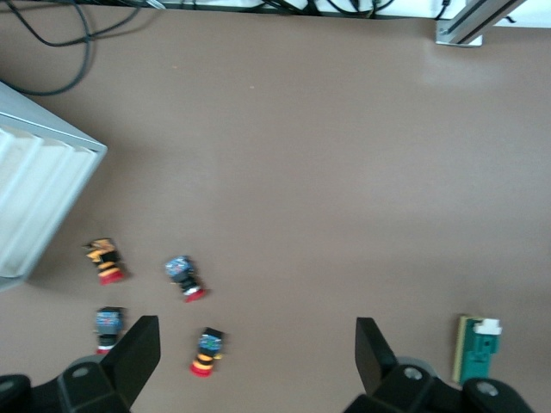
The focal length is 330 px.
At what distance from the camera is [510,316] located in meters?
0.62

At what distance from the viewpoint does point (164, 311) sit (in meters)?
0.59

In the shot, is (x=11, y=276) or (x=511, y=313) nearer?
(x=11, y=276)

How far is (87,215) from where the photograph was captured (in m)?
0.58

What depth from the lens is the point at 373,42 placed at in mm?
584

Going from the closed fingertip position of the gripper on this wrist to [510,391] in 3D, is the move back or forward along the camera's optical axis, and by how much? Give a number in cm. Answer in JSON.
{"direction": "back", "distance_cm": 6.9}

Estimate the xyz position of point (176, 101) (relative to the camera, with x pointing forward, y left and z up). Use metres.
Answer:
(0.579, 0.178, 0.190)

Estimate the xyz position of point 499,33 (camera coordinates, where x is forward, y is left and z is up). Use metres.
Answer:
(0.590, -0.395, 0.316)

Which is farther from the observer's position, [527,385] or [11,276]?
[527,385]

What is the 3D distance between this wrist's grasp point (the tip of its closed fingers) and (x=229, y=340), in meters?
0.48

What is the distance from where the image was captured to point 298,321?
1.978 ft

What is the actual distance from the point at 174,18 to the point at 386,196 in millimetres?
486

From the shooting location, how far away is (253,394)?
0.61 m

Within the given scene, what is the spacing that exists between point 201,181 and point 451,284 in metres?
0.49

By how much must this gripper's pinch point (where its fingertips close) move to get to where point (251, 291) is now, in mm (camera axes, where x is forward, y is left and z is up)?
(434, 37, -83)

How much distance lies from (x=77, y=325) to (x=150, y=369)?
561 millimetres

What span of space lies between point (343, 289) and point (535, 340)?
1.238ft

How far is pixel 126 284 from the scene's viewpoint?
59.1 centimetres

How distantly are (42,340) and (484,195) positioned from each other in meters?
0.84

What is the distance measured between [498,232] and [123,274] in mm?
683

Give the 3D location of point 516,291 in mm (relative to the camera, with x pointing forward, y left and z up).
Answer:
(614, -442, -151)

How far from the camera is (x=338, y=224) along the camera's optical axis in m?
0.60

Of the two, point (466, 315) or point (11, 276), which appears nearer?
point (11, 276)

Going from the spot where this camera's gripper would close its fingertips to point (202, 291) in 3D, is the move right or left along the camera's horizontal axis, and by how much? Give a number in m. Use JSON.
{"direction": "left", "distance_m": 0.122}

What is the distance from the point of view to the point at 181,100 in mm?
579
